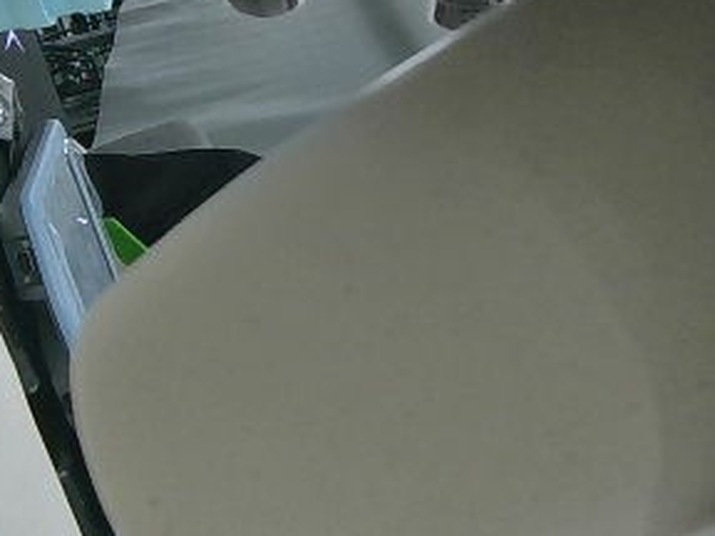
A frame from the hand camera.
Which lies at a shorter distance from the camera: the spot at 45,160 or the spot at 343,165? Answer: the spot at 343,165
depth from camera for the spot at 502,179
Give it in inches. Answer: 4.3 inches
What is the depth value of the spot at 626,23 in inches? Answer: 4.3 inches
